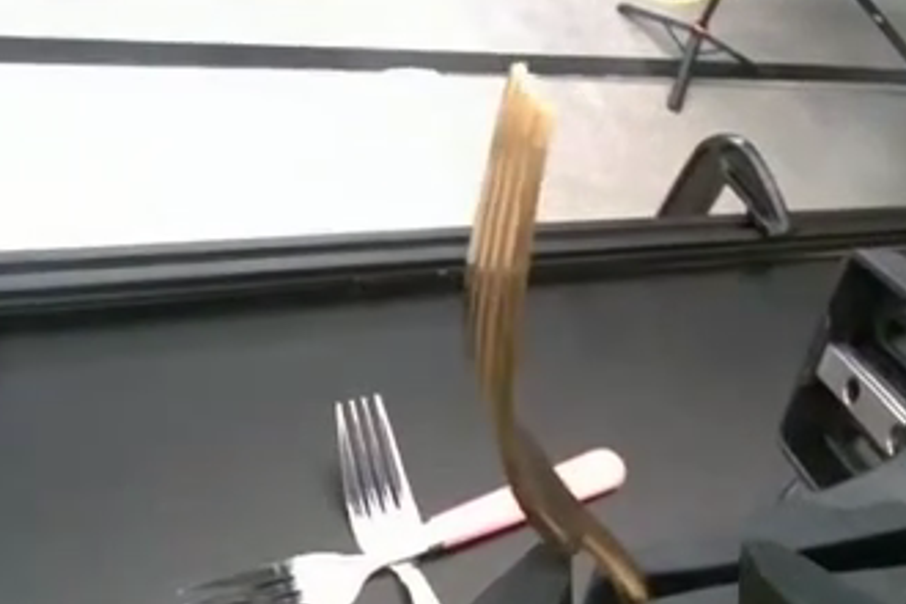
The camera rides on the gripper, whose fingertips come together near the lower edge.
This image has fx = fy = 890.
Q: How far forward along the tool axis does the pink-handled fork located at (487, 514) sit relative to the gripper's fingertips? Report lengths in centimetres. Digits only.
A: 23
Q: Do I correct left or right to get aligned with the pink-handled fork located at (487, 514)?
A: left
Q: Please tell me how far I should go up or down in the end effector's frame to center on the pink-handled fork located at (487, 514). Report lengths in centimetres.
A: down 10
